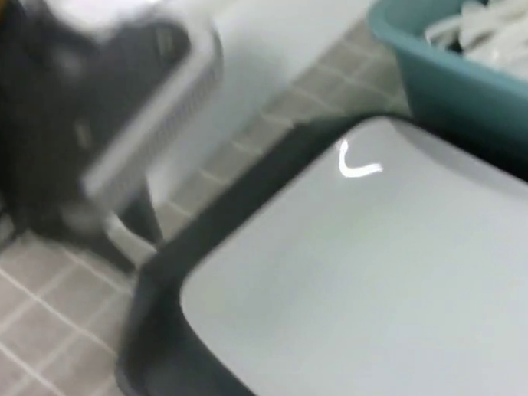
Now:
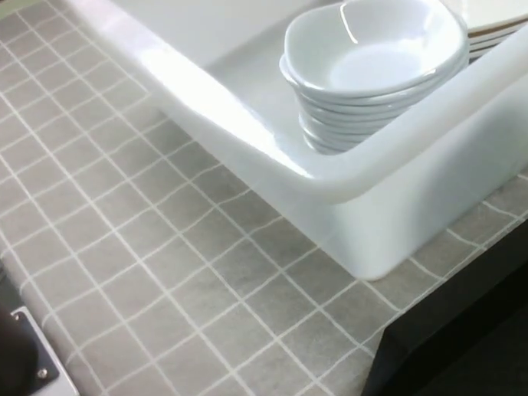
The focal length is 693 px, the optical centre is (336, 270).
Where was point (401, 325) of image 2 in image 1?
[157, 261]
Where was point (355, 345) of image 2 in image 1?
[117, 290]
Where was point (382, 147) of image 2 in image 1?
hidden
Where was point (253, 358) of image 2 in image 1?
[10, 320]
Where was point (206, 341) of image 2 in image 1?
out of view
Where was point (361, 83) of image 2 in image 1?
hidden
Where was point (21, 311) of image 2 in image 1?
out of view
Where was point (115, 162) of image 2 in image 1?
out of view
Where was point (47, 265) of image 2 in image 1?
out of view
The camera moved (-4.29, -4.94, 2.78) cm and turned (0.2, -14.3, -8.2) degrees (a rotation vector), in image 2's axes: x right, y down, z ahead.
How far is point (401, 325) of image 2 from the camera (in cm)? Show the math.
In image 1: (157, 261)
Lens distortion: small
Without the rotation = (157, 261) rotated by (-0.2, 14.3, 8.2) degrees = (336, 251)
Disparity in y = 251 − 325 = -74 px
Pixels from centre = 251 − 270 = -19 px
Depth = (focal length × move down − pixels from centre × move ahead) ÷ disparity = (693 × (-4.94) − (-19) × 2.78) ÷ (-74) = (-3423.42 − (-52.82)) ÷ (-74) = -3370.6 ÷ (-74) = 45.5 cm
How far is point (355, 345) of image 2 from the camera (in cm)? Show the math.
In image 1: (117, 290)
Lens distortion: small
Without the rotation = (117, 290) rotated by (-0.2, 14.3, 8.2) degrees = (295, 273)
Disparity in y = 273 − 345 = -72 px
Pixels from centre = 273 − 270 = 3 px
Depth = (focal length × move down − pixels from centre × move ahead) ÷ disparity = (693 × (-4.94) − 3 × 2.78) ÷ (-72) = (-3423.42 − 8.34) ÷ (-72) = -3431.76 ÷ (-72) = 47.7 cm
